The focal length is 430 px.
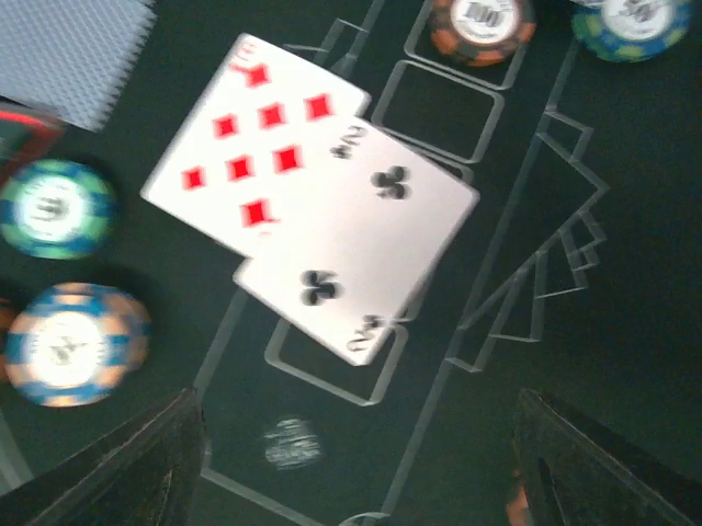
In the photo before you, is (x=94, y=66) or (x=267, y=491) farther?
(x=94, y=66)

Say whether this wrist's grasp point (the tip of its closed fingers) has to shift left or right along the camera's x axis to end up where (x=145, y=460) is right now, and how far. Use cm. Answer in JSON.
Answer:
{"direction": "left", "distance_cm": 3.6}

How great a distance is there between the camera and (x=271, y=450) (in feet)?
0.547

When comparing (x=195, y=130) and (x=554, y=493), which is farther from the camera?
(x=195, y=130)

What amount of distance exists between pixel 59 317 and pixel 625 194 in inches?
8.82

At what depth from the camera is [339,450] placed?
16.6 centimetres

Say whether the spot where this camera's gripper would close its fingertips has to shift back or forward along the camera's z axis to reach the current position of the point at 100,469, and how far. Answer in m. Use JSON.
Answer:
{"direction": "back", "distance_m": 0.035}

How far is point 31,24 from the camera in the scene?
0.628 ft

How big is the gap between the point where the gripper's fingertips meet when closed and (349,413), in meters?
0.076

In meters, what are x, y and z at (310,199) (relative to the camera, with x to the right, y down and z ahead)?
(-0.015, -0.026, 0.176)

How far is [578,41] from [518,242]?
0.092 metres

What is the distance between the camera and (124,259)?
0.582ft

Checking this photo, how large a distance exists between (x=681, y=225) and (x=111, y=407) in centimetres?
24.1

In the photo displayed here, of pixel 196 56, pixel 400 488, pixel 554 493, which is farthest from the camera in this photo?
pixel 196 56

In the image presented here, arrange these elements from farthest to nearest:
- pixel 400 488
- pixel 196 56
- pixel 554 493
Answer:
pixel 196 56 → pixel 400 488 → pixel 554 493

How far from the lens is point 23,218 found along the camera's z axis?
0.170m

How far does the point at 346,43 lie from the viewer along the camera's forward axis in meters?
0.185

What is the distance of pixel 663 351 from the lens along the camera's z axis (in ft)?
0.543

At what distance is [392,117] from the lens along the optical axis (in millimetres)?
181

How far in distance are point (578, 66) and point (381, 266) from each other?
0.121 meters

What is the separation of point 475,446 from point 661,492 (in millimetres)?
118

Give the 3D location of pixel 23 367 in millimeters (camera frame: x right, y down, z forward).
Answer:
(-116, 37, 153)

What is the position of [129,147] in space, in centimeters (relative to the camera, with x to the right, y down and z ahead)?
(-9.3, -5.0, 18.3)

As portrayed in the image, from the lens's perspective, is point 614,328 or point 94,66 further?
point 94,66

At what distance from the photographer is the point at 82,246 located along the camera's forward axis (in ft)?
0.562

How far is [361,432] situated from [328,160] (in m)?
0.110

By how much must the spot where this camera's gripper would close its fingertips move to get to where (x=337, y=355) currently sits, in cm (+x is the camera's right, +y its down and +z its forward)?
(-0.6, 0.3, 7.4)
